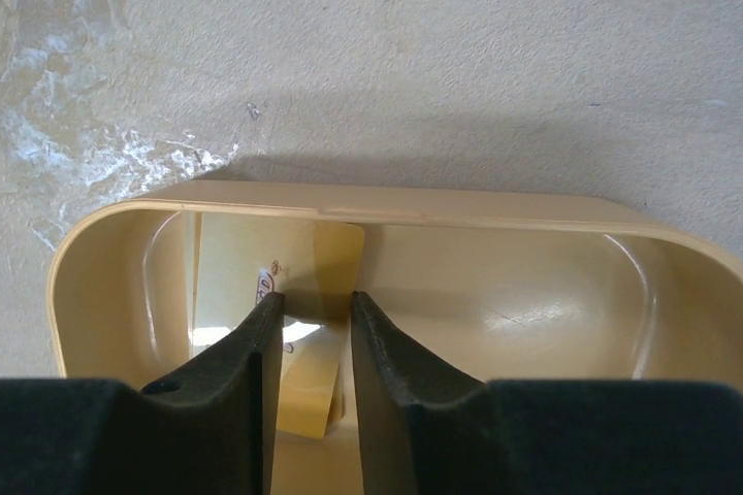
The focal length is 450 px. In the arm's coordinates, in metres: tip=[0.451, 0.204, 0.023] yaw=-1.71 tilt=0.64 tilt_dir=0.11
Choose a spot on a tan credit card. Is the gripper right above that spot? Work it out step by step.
Tan credit card: pixel (293, 257)
Spot straight below the gripper: (318, 297)
Offset right in the picture ~ -0.009 m
Offset up in the picture ~ 0.014 m
Picture right, in the arm's axes = (cos(yaw), sin(yaw)) = (cos(-1.71), sin(-1.71)) = (-0.139, -0.990)
Picture up, in the arm's axes = (-sin(yaw), cos(yaw)) = (0.990, -0.139)
Move = offset right * picture right + offset up * picture up = -0.009 * (-0.139, -0.990) + 0.014 * (0.990, -0.139) = (0.015, 0.007) m
Target = tip + move = (0.451, 0.204) + (0.015, 0.007) = (0.466, 0.211) m
Length of the move = sqrt(0.015**2 + 0.007**2) = 0.017 m
Lined up (within 0.02 m)? 0.017 < 0.02, so yes
